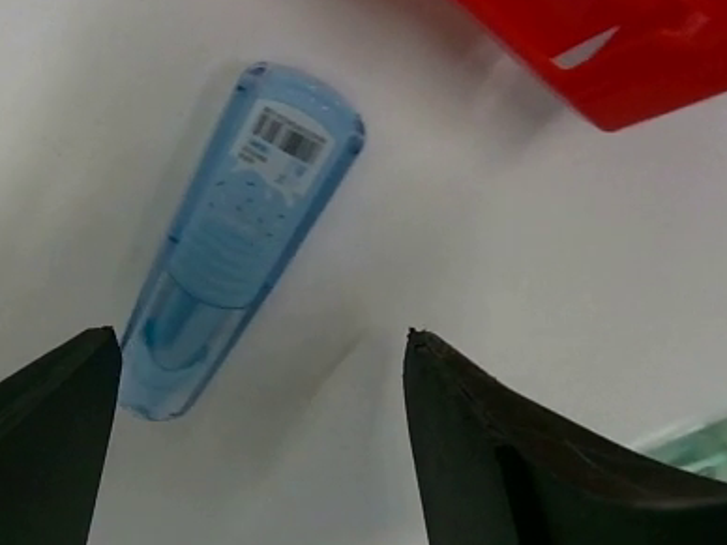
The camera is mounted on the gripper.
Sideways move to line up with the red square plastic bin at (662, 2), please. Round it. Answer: 6 centimetres right or so.
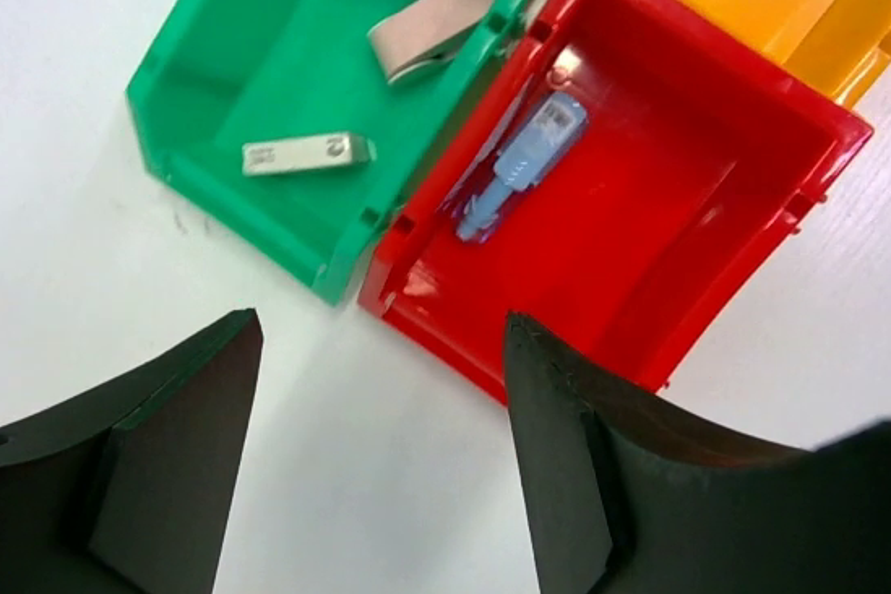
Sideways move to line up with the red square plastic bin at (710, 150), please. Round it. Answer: 15 centimetres right or so.
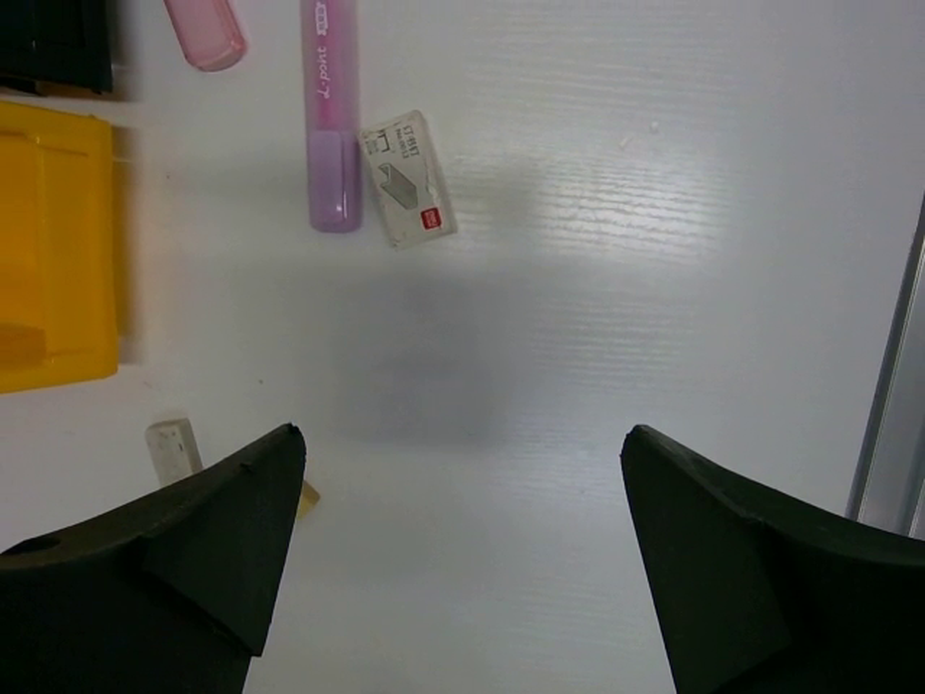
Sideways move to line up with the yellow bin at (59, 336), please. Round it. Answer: 18 centimetres left or so.
